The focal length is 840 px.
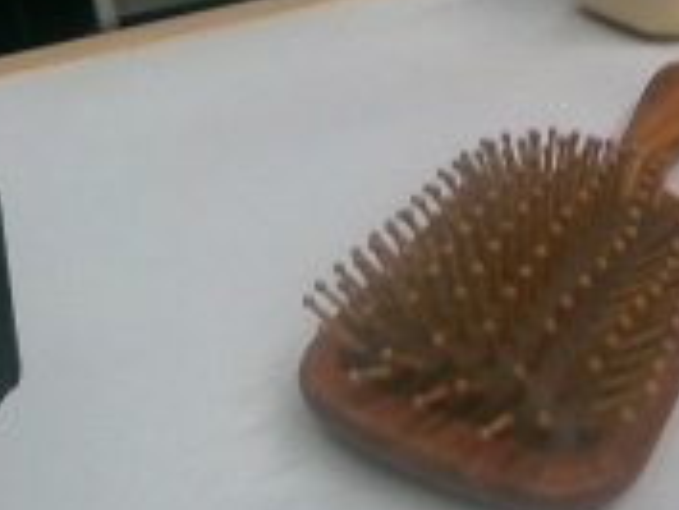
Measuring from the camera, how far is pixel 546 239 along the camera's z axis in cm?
20.7

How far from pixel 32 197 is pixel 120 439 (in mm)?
144

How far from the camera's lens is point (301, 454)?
0.677ft

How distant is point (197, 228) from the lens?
29.7 centimetres

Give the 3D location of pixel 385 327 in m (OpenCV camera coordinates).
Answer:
(0.010, 0.016, 0.188)

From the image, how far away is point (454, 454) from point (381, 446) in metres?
0.018

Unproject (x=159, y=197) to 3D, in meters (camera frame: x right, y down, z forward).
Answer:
(-0.068, -0.022, 0.316)

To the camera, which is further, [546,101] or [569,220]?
[546,101]

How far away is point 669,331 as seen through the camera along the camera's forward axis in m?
0.201

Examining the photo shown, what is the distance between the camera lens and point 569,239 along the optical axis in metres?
0.210

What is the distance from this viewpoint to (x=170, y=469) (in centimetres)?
20.6

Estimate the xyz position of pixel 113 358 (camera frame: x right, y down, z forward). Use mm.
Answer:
(-65, 29, 242)

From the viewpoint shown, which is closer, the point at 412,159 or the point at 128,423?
the point at 128,423

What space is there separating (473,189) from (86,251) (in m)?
0.141

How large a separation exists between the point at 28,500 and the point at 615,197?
0.169m

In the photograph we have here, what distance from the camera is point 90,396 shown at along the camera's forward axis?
0.230m

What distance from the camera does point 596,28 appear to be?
421mm

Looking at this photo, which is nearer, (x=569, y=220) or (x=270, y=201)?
(x=569, y=220)

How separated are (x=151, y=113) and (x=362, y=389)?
232 mm

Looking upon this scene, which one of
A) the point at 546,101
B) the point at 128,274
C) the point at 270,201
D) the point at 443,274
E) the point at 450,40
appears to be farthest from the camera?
the point at 450,40

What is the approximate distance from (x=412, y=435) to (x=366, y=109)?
211mm

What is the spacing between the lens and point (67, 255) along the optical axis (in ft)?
0.945

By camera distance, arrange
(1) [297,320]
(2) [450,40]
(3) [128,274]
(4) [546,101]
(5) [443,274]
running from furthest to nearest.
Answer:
(2) [450,40], (4) [546,101], (3) [128,274], (1) [297,320], (5) [443,274]
